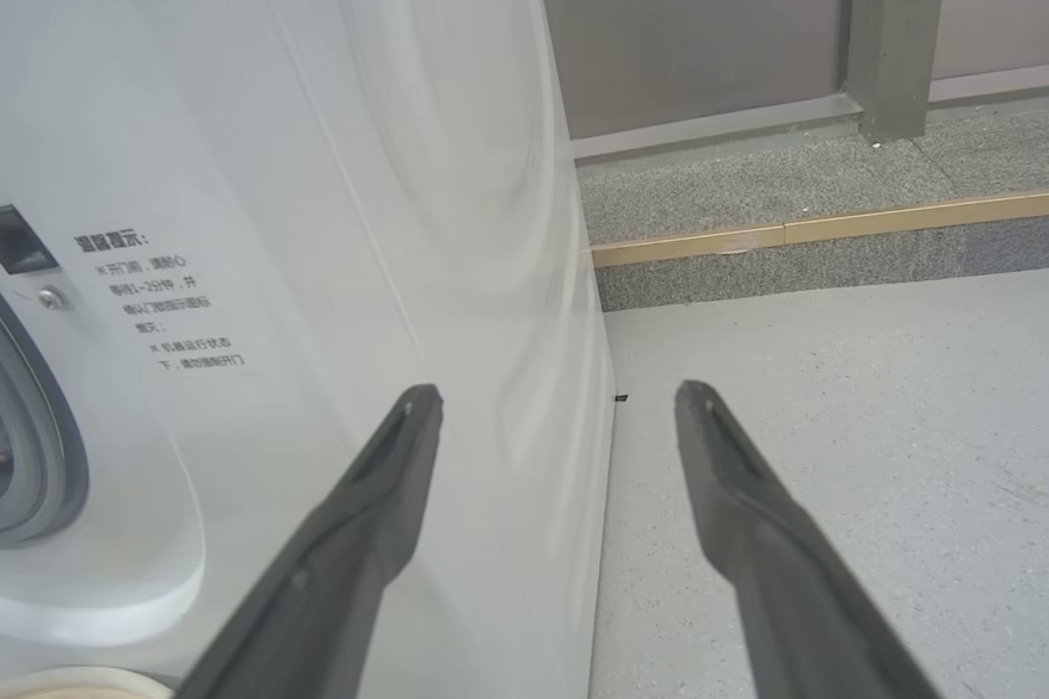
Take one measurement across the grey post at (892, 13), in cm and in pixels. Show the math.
Actual size ≈ 12.5 cm
Endpoints: (850, 12), (938, 16)
Size in pixels = sqrt((938 - 850)^2 + (16 - 12)^2) = 88 px
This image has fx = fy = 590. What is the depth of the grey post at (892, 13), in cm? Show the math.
Depth = focal length * actual size / size in pixels = 590 * 12.5 / 88 = 83.8 cm
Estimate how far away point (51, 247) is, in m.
0.163
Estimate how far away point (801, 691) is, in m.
0.064
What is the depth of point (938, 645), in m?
0.461
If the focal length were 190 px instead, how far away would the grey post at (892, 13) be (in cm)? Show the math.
Depth = focal length * actual size / size in pixels = 190 * 12.5 / 88 = 27.0 cm
